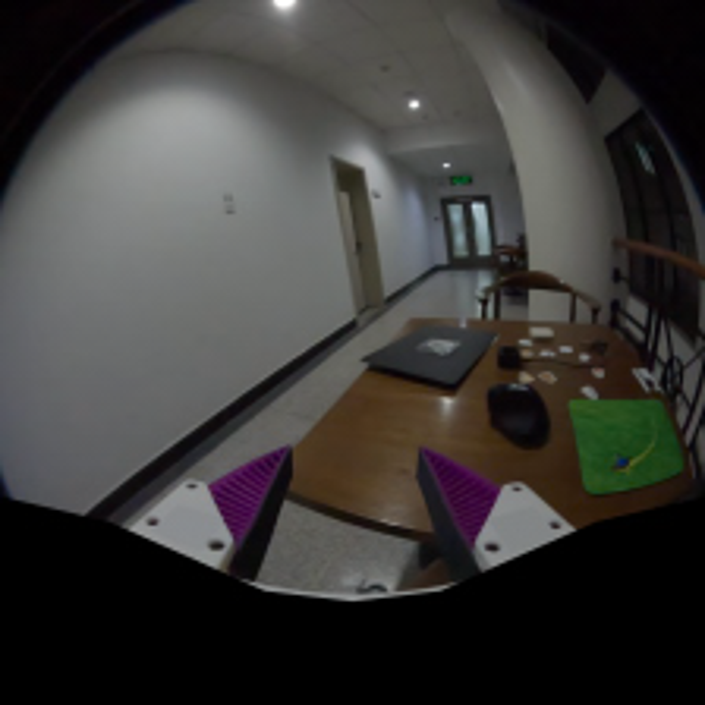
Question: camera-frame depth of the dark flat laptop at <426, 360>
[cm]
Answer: 56.6 centimetres

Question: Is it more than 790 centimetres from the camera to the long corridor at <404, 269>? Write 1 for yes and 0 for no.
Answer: 0

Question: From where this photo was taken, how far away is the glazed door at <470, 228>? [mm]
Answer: 5787 millimetres

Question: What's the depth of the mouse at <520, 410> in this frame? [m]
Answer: 0.317 metres

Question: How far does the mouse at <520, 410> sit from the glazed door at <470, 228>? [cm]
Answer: 680.5 centimetres

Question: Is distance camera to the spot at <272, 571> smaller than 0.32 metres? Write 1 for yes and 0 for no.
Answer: 0

